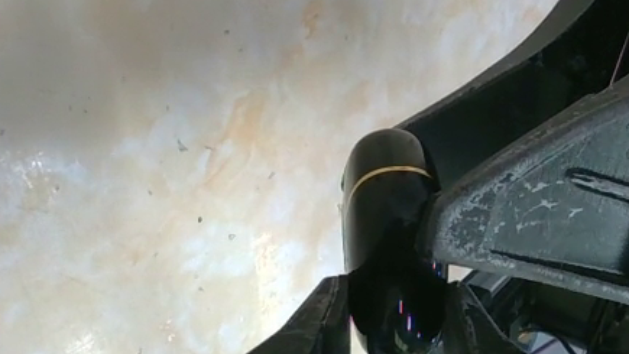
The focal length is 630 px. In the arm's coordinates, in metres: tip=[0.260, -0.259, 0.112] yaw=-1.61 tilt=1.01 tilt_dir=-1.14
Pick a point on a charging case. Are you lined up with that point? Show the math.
Charging case: at (389, 220)
Going straight down, the gripper lands at: (141, 195)
Error right in the image ≈ -0.007 m (measured parallel to the ground, though from here the point appears right of the landing spot)
Error up in the image ≈ 0.026 m (measured parallel to the ground, though from here the point appears below the landing spot)
Image right, in the arm's axes = (cos(yaw), sin(yaw)) = (cos(-1.61), sin(-1.61)) = (-0.039, -0.999)
Image up, in the arm's axes = (-sin(yaw), cos(yaw)) = (0.999, -0.039)
Move = error right · image right + error up · image up = -0.007 · (-0.039, -0.999) + 0.026 · (0.999, -0.039) = (0.026, 0.006) m
New position = tip + move = (0.260, -0.259) + (0.026, 0.006) = (0.286, -0.253) m
Distance to move = √(0.026² + 0.006²) = 0.027 m
Lined up (within 0.02 m)? 0.027 ≥ 0.02, so no
